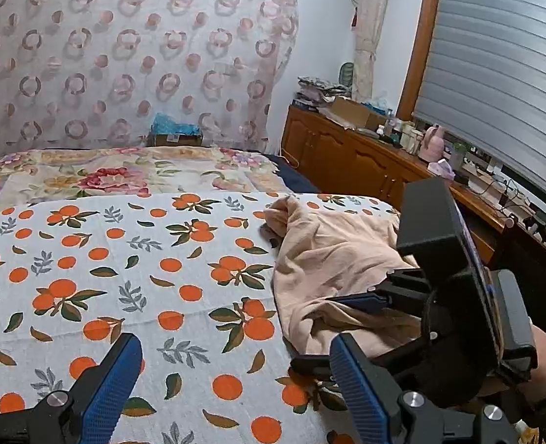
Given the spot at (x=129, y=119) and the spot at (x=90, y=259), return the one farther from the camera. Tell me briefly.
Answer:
The spot at (x=129, y=119) is more distant.
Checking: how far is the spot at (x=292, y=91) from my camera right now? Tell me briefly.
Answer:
Estimated at 2.23 m.
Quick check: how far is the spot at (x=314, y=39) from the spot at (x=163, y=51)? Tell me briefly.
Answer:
I'd say 1.14 m.
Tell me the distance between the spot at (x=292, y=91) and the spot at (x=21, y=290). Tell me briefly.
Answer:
It's about 2.34 m.
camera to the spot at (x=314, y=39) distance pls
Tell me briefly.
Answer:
Around 2.07 m.
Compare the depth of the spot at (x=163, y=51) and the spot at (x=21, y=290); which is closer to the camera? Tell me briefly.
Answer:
It's the spot at (x=21, y=290).
